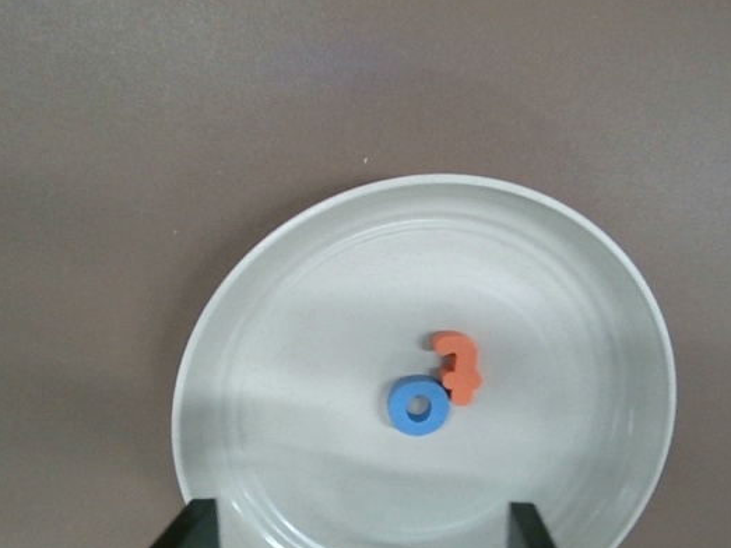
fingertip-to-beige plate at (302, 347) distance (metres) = 0.077
